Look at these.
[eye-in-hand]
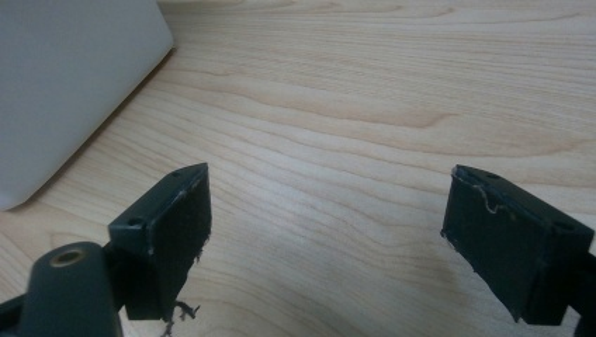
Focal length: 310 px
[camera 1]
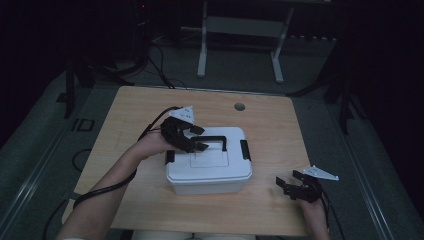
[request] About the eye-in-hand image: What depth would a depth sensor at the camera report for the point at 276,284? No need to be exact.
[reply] 113 mm
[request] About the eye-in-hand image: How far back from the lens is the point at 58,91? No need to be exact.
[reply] 159 mm
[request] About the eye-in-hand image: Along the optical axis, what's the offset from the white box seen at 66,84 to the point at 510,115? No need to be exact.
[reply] -23 mm
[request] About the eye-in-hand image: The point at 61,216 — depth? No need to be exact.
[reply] 152 mm
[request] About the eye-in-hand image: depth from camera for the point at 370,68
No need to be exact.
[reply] 177 mm
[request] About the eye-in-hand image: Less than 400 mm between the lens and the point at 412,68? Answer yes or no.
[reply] yes
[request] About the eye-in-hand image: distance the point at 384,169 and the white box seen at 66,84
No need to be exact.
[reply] 170 mm
